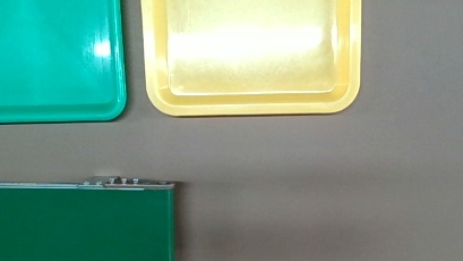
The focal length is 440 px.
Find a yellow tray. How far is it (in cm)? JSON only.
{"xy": [248, 1], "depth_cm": 54.7}
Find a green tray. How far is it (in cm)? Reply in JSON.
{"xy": [16, 6], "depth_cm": 55.2}
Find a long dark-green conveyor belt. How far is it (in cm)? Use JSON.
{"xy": [23, 245], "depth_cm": 53.2}
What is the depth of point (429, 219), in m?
0.591
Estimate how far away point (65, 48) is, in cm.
55.9
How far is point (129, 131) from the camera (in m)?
0.575
